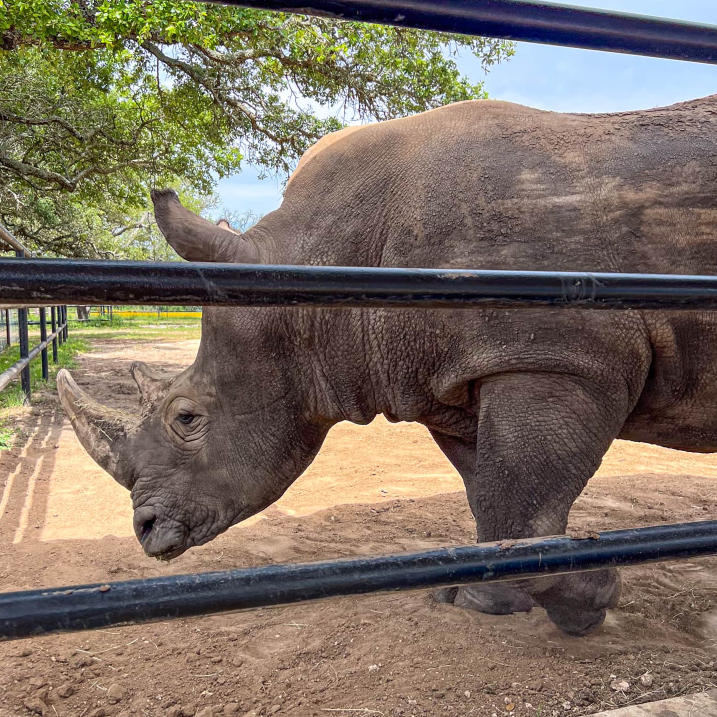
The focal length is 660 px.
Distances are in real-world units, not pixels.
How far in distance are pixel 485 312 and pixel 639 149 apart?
93 centimetres

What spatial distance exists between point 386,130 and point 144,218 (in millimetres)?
43502

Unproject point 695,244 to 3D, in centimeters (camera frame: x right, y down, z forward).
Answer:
(132, -44, 258)

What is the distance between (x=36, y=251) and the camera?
1926 cm

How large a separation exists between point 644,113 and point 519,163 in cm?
63

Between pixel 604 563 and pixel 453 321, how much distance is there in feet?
5.21

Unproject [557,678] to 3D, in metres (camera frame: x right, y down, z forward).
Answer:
(0.82, 1.32, 2.72)

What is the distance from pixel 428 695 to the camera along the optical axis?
261cm

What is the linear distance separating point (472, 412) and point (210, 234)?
149 centimetres

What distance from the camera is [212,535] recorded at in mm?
3332

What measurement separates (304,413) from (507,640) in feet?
4.75

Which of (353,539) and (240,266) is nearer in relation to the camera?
(240,266)

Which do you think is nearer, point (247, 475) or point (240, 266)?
point (240, 266)

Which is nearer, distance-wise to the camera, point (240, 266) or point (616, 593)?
point (240, 266)

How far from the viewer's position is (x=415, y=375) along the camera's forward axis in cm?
299

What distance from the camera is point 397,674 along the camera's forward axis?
279 centimetres

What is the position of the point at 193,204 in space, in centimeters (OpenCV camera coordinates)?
(-1283, -1194, 5098)

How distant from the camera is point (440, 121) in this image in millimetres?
3182

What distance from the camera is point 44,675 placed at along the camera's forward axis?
110 inches

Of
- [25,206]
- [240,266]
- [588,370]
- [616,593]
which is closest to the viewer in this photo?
[240,266]

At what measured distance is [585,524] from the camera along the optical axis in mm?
4693

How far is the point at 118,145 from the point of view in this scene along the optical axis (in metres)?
12.9

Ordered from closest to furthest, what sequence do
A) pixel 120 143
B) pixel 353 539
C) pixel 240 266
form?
pixel 240 266
pixel 353 539
pixel 120 143
